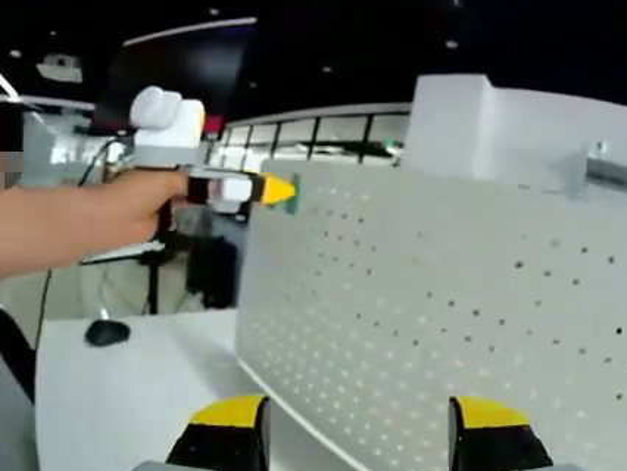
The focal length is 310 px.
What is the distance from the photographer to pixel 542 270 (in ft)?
0.655

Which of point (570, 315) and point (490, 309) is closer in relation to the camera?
point (570, 315)

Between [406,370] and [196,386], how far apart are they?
34.4 cm

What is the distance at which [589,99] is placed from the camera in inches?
66.42

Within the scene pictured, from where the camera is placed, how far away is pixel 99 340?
1.505ft

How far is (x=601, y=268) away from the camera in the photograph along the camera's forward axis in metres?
0.161

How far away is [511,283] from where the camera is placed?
21.9 centimetres

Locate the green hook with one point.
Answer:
(293, 202)

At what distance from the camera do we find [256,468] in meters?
0.065

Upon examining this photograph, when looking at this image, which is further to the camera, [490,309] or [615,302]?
[490,309]

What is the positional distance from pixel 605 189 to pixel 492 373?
255.2cm

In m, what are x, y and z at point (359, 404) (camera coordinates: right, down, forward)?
(0.050, 0.199, 0.328)

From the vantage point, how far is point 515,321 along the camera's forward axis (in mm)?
212

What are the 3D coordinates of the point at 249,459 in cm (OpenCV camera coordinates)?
(-1.9, 5.8, 6.6)

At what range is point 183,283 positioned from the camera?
3115 millimetres

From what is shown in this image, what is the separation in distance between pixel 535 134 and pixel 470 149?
2.070 feet

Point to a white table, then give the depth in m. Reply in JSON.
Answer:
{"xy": [133, 392], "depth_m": 0.378}

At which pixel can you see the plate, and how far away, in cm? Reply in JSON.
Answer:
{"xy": [515, 317], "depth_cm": 21.2}

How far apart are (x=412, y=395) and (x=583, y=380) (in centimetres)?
17.2

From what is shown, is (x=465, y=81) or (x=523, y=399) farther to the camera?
(x=465, y=81)
